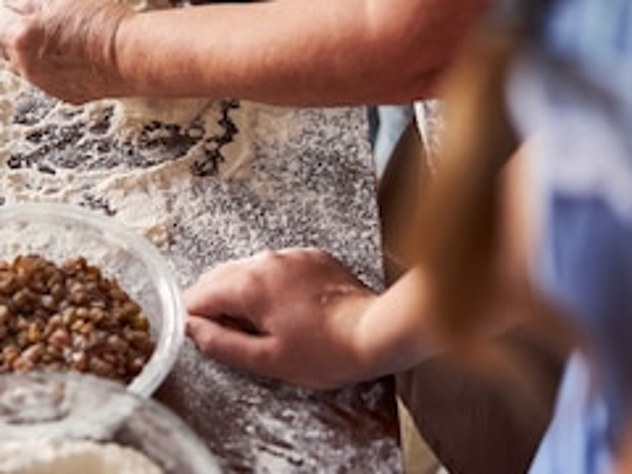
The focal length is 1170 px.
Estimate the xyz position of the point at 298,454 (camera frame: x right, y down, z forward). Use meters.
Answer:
(-0.01, 0.16, 0.91)

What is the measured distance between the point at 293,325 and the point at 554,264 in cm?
44

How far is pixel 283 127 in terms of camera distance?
3.84ft

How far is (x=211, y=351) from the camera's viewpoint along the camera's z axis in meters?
0.94

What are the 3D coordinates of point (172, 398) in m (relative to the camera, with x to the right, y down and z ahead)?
(-0.11, 0.13, 0.92)

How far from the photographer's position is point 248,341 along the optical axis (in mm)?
936

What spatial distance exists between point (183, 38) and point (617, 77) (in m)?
0.68

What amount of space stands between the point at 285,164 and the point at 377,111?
488mm

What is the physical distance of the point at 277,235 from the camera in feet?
3.50

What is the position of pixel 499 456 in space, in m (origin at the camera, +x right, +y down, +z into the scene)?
(0.18, 0.22, 1.22)

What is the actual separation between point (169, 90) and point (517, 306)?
1.67 feet

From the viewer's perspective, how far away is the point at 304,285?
96 cm

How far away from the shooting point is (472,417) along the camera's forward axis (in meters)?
1.23

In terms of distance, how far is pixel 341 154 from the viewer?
3.78 feet

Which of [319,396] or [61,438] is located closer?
[61,438]

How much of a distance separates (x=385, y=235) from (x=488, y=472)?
0.26 m

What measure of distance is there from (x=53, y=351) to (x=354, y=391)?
240mm

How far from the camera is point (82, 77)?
3.64 feet

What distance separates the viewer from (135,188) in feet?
3.58

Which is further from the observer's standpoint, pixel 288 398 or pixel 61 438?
pixel 288 398
